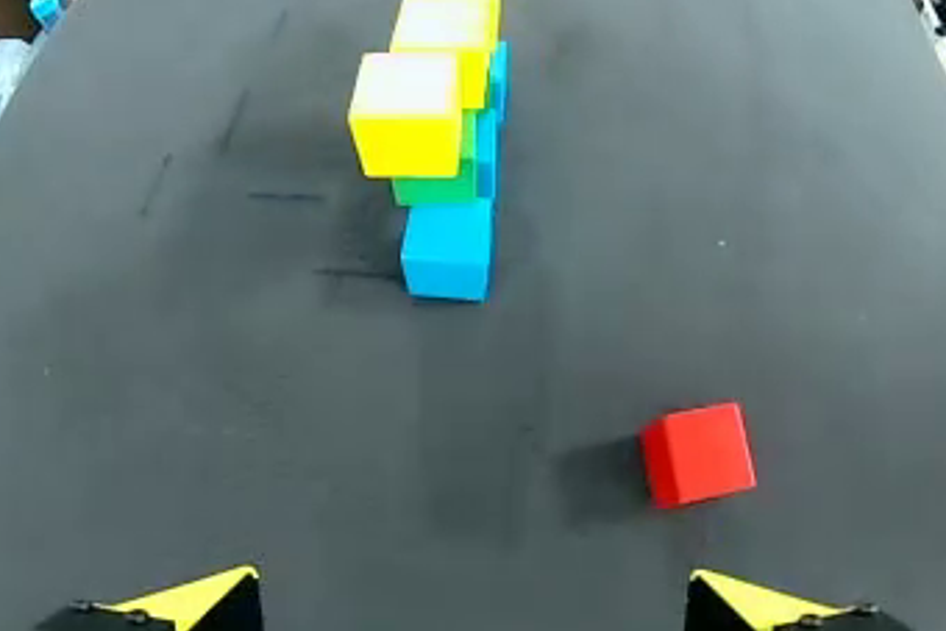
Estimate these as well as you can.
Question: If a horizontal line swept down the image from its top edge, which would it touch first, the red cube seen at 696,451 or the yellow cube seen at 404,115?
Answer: the yellow cube

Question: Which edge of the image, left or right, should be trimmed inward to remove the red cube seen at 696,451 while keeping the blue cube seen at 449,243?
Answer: right

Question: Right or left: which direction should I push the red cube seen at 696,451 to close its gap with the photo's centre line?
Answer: left

